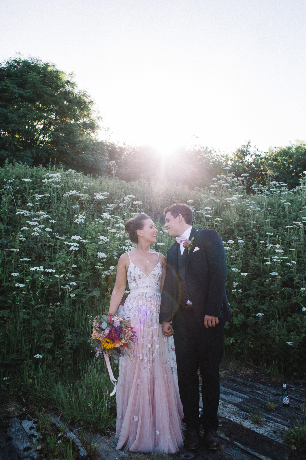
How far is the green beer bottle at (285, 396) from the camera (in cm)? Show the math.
Endpoints: (284, 383), (286, 407)
Physical size ~ 27.2 cm
Size in the image = sqrt((286 - 284)**2 + (407 - 383)**2) = 24 px
Focal length ~ 290 px
Depth = focal length * physical size / size in the image = 290 * 27.2 / 24 = 328.7 cm
